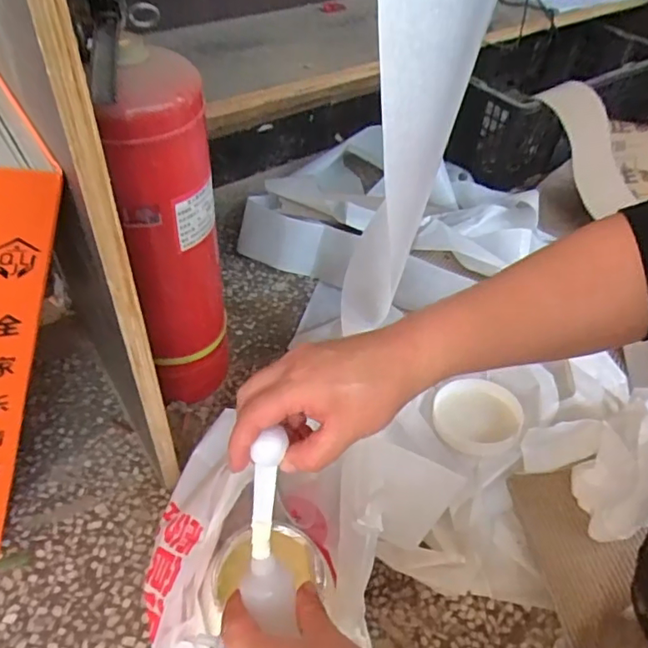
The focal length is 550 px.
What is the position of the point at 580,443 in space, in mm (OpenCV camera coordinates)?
(284, 131, 621)

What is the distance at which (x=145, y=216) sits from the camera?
1.548ft

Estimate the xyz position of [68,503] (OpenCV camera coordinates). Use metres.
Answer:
(-0.276, 0.193, 0.596)

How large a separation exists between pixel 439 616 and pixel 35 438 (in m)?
0.483

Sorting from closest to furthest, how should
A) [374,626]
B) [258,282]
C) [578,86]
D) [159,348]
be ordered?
[374,626] → [159,348] → [258,282] → [578,86]

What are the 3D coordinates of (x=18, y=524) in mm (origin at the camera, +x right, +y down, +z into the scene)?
(-319, 209, 576)

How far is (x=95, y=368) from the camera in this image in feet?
2.313

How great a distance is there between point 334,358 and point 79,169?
192 millimetres

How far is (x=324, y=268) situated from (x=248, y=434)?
0.503 metres

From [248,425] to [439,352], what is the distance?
0.433 feet

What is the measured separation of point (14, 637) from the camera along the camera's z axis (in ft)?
1.675

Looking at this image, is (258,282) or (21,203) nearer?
(21,203)

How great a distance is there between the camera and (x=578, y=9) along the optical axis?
992 mm

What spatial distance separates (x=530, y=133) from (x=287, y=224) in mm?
499

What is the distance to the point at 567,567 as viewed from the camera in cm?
58.2

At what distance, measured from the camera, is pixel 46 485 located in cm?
60.6

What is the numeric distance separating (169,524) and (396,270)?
0.316m

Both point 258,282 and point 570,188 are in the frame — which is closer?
point 258,282

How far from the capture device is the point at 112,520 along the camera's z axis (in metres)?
0.586

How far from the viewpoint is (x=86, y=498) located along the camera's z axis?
60.1 cm

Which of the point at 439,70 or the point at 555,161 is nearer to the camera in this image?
the point at 439,70

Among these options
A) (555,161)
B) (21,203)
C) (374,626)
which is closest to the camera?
(21,203)

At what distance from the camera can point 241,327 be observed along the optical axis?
775 millimetres
